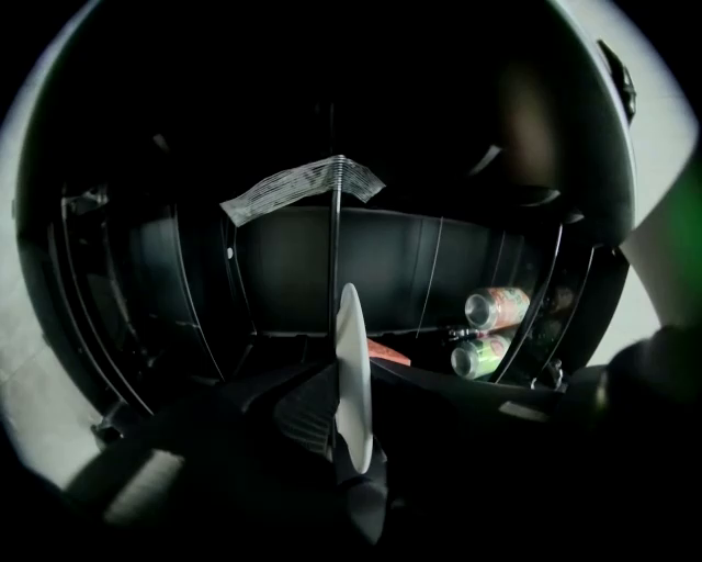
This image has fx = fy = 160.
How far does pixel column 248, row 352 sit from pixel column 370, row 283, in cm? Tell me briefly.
~29.6 cm

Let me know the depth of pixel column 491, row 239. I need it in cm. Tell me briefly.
Somewhere near 31.9 cm.

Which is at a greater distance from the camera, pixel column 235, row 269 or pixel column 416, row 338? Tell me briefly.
Pixel column 416, row 338 is more distant.

